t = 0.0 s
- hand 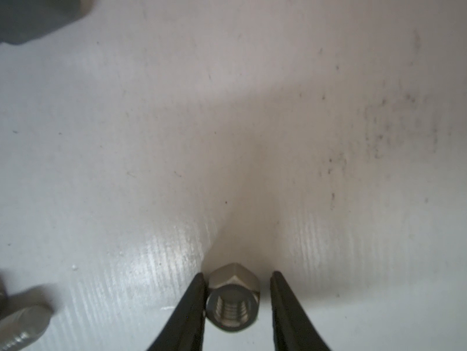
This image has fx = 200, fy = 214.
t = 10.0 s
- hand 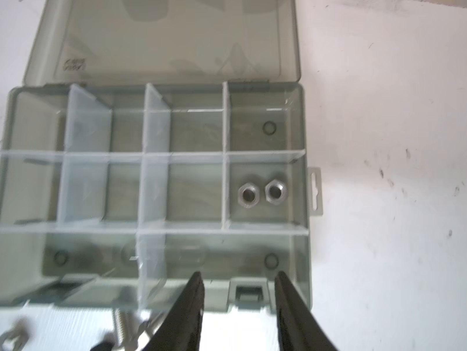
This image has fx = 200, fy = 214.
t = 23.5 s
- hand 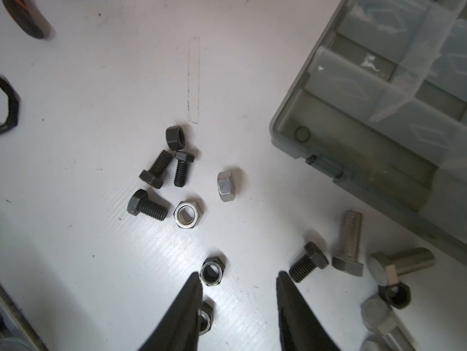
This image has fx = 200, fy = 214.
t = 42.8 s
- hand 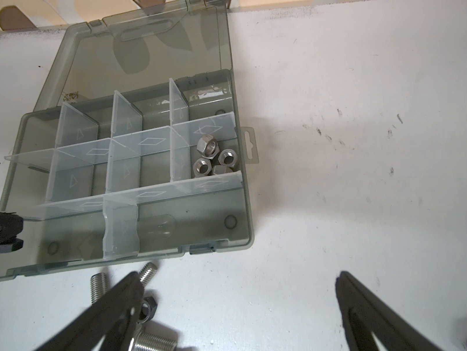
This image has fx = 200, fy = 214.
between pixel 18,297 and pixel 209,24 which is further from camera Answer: pixel 209,24
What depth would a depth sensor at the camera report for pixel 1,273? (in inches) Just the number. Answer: 9.0
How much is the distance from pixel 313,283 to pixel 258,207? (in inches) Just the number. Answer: 3.7
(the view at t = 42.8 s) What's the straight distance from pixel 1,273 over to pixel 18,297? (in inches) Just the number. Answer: 2.0
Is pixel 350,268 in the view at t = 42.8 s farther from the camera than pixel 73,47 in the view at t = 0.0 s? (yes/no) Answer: yes
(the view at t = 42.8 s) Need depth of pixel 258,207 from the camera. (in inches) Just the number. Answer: 9.4
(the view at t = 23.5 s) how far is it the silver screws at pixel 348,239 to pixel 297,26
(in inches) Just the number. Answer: 8.3
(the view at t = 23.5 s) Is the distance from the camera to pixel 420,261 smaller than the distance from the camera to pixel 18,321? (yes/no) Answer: yes
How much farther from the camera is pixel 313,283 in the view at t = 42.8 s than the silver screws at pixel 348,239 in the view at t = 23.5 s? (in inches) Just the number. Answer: 1.2
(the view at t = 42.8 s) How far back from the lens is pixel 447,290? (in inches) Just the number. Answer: 7.4
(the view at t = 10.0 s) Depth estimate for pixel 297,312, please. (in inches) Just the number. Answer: 2.8
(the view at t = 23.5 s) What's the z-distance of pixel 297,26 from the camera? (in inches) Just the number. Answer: 8.4
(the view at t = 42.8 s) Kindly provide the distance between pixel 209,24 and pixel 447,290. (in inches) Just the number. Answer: 17.9
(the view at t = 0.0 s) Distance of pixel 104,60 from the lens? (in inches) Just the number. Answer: 3.2
